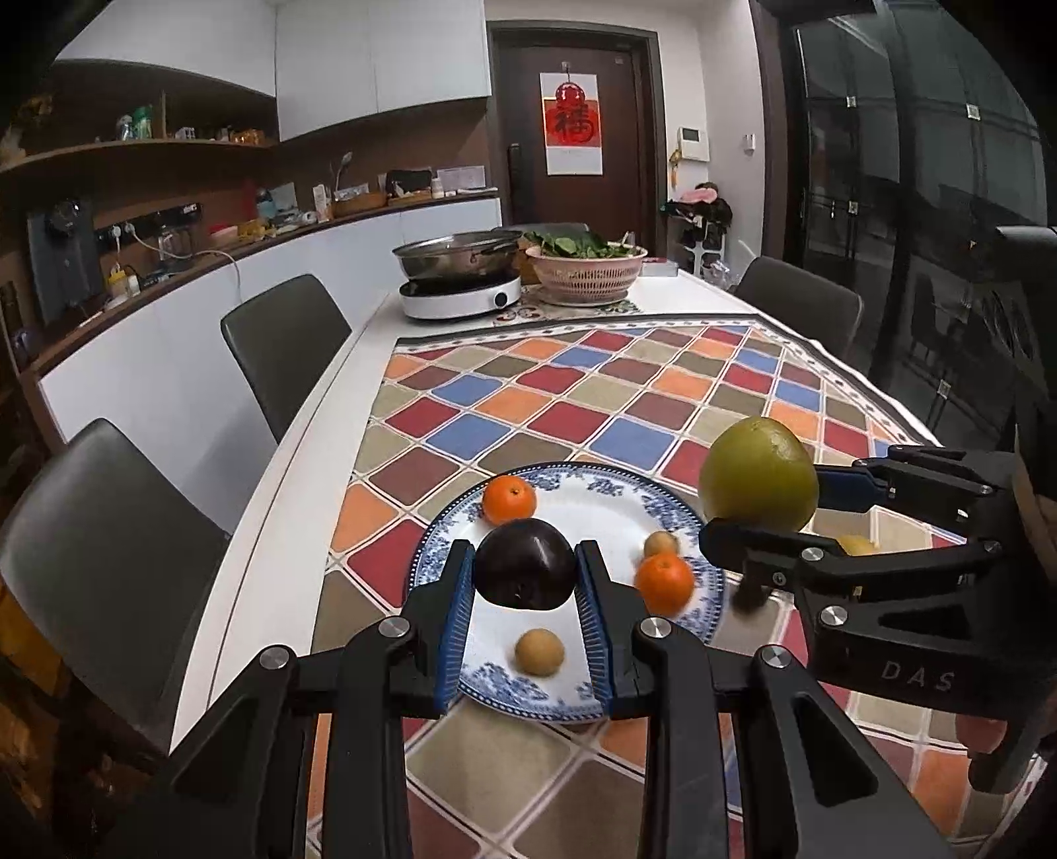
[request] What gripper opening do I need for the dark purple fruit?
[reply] About 29 millimeters
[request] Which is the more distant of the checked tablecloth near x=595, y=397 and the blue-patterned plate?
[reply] The checked tablecloth
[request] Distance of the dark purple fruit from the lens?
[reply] About 106 millimeters
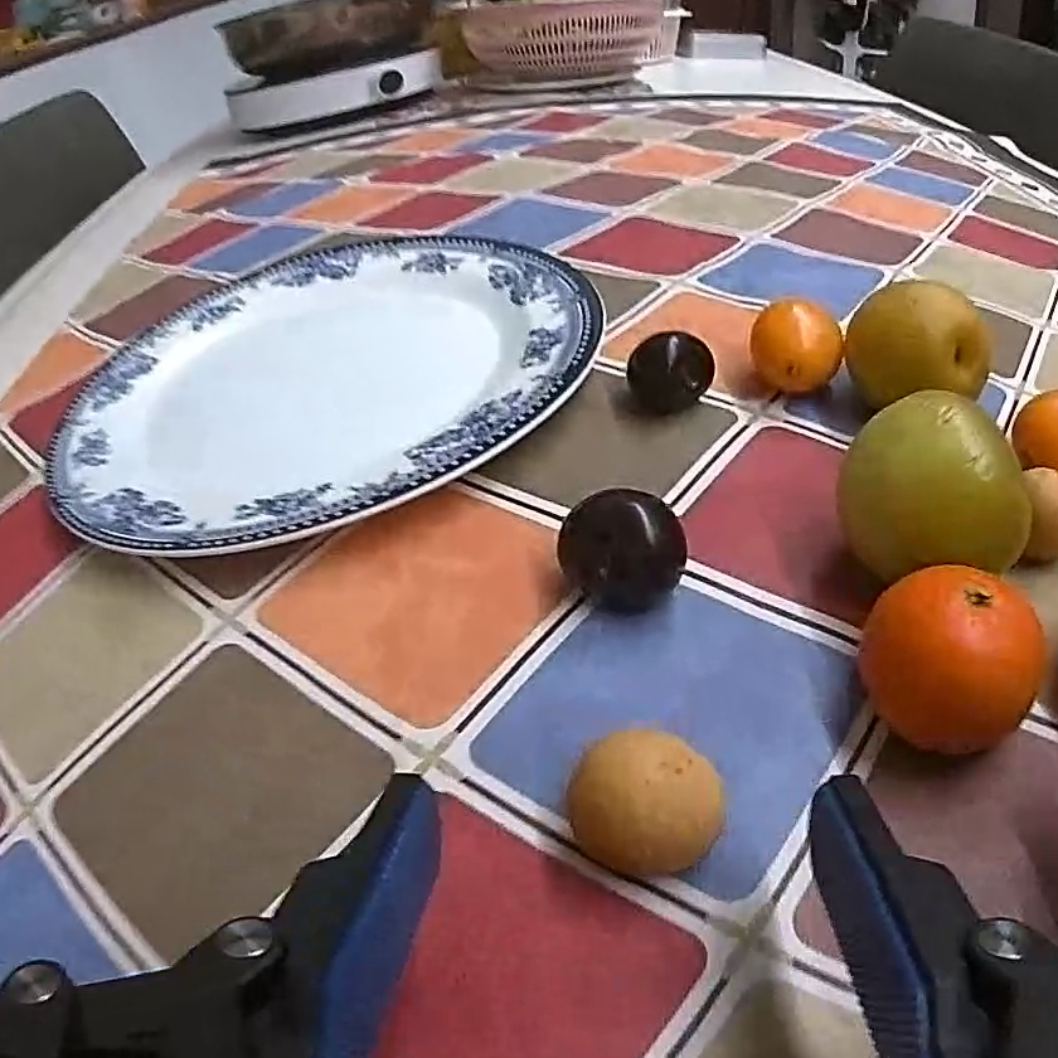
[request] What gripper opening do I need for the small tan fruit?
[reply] About 28 millimeters
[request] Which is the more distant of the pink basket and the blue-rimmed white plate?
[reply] The pink basket
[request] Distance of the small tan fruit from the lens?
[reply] About 130 millimeters
